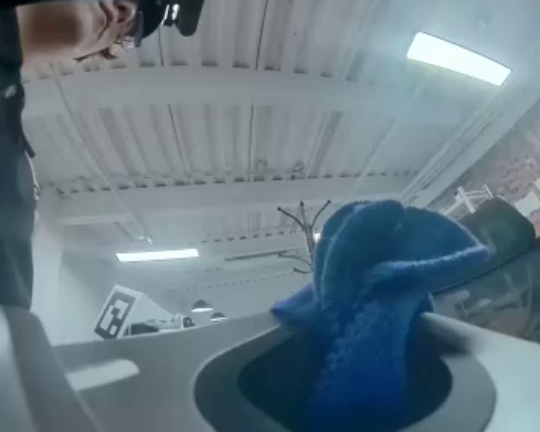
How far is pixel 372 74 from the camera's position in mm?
1735

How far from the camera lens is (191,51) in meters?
1.539

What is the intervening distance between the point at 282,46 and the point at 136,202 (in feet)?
8.120

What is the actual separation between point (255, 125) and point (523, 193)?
3.136m

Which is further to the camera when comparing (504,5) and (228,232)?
(228,232)

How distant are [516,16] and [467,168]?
79.94 inches

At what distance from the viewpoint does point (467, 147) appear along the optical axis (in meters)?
2.194

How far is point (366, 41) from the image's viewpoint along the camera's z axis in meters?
1.456

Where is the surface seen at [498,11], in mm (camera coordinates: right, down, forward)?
(1879, -1885, 879)

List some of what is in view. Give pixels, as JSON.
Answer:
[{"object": "blue cloth", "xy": [371, 322]}]

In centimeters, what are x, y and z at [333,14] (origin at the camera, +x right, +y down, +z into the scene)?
(35.4, -148.3, 128.5)

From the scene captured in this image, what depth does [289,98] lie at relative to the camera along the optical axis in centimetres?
173.5

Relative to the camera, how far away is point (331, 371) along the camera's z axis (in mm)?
83

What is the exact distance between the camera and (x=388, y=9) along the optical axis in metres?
1.182

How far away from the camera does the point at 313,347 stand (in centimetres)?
8.8

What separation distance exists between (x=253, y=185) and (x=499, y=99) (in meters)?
3.197

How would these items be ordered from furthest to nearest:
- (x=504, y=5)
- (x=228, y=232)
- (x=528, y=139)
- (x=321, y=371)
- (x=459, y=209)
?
(x=228, y=232) > (x=459, y=209) > (x=528, y=139) > (x=504, y=5) > (x=321, y=371)

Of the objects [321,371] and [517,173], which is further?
[517,173]
